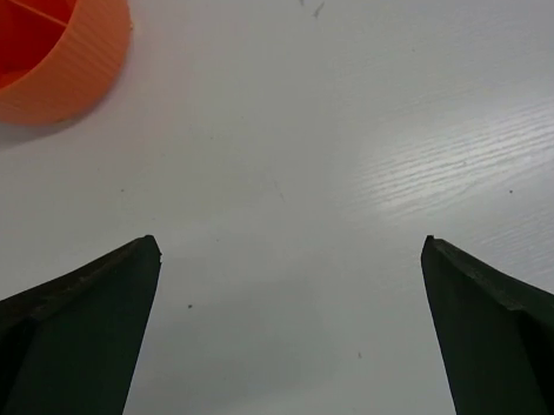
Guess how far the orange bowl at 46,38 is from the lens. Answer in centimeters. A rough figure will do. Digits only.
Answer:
31
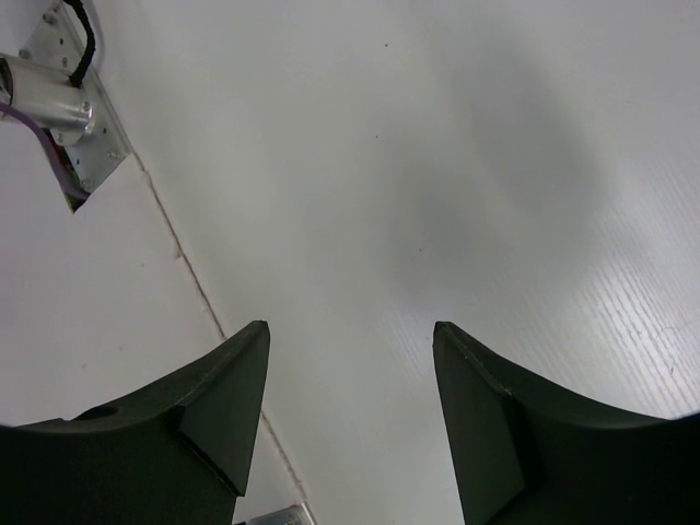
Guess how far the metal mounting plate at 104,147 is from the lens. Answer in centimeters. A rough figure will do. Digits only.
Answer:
47
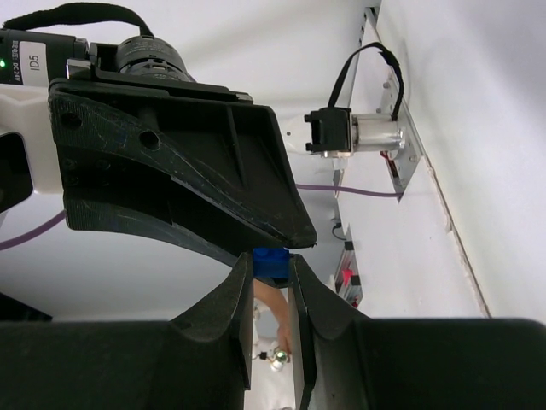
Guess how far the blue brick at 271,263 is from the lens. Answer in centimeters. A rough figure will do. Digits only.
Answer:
14
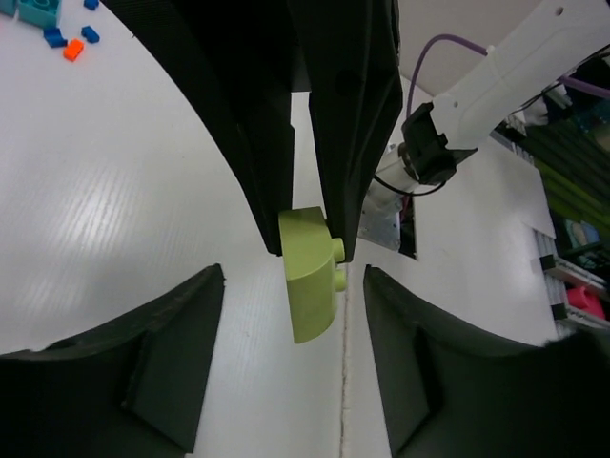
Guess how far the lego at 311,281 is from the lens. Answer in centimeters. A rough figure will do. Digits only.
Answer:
13
